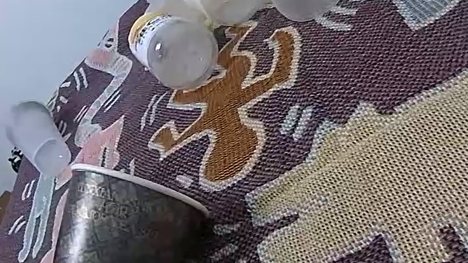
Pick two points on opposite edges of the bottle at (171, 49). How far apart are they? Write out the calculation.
Physical size ≈ 6.2 cm
Endpoints: (161, 83), (181, 17)
Size in pixels = √((181 − 161)² + (83 − 17)²) = 69 px
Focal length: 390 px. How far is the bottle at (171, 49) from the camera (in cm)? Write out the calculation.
Depth = focal length × physical size / size in pixels = 390 × 6.2 / 69 = 35.0 cm
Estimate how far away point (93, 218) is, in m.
0.182
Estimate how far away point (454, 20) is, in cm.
20.6
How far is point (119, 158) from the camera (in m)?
0.388
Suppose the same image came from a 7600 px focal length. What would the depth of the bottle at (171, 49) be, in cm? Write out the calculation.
Depth = focal length × physical size / size in pixels = 7600 × 6.2 / 69 = 682.9 cm
